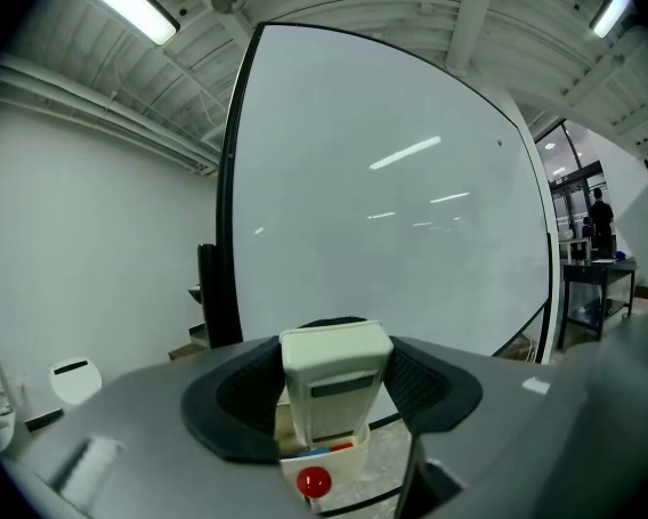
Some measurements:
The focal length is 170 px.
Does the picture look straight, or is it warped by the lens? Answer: It's warped by a wide-angle lens, so straight edges such as the whiteboard's frame look curved.
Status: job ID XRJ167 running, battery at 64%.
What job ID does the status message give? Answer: The job ID is XRJ167.
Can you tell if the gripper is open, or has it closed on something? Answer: The dark gripper pads look closed on a pale, off-white object, one on either side of it.
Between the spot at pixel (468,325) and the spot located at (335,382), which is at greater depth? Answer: The spot at pixel (468,325)
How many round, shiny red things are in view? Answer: There is one, near the bottom of the photo.
